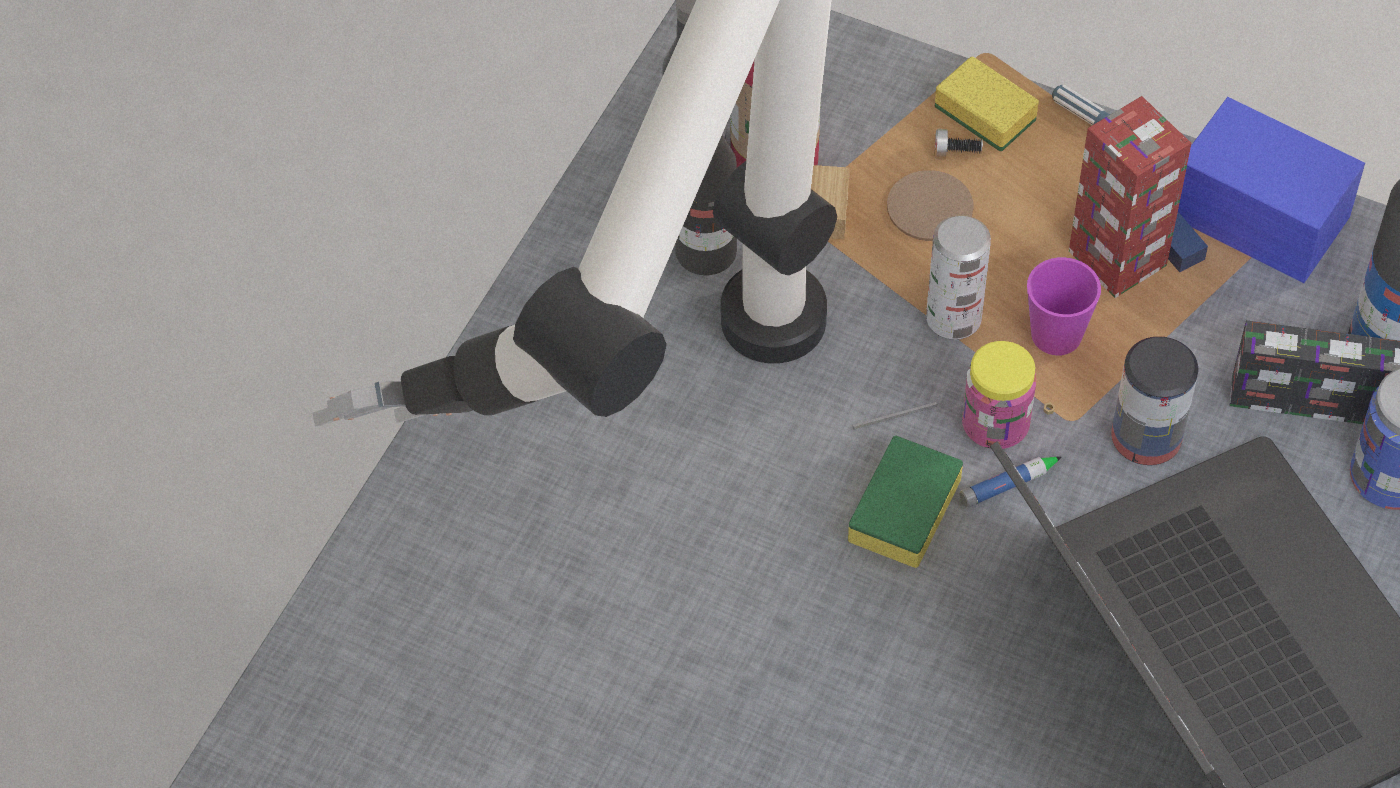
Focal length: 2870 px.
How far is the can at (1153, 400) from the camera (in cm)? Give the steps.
Physical size ≈ 6.5 cm
Edge pixels: (1118, 393), (1189, 408)
Size in pixels = √((1189 − 1118)² + (408 − 393)²) = 73 px
Depth = focal length × physical size ÷ size in pixels = 2870 × 6.5 ÷ 73 = 255.5 cm
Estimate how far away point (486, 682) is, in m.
2.55
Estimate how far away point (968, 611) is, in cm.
258.0
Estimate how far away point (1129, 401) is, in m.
2.60
